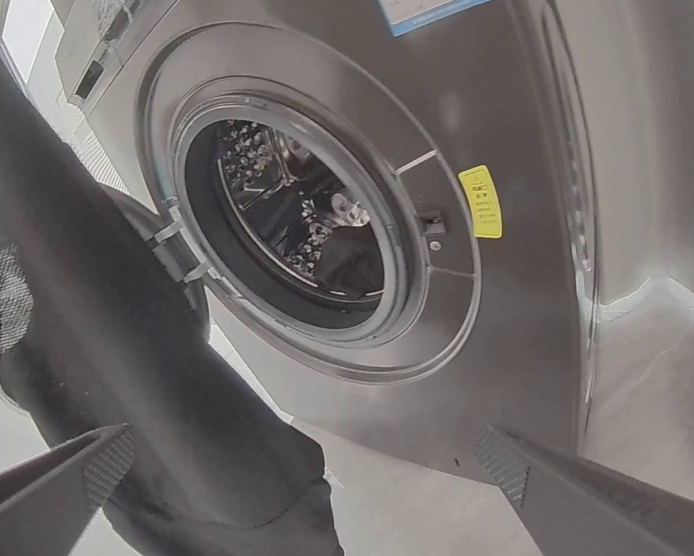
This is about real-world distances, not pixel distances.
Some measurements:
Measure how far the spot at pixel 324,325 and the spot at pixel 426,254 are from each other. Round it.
It comes to 9 inches.
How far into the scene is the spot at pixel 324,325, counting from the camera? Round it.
That's 19 inches.
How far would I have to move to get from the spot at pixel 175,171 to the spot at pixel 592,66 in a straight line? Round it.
They're about 24 inches apart.
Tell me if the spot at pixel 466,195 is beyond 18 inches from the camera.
no
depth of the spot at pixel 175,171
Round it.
Close to 16 inches.
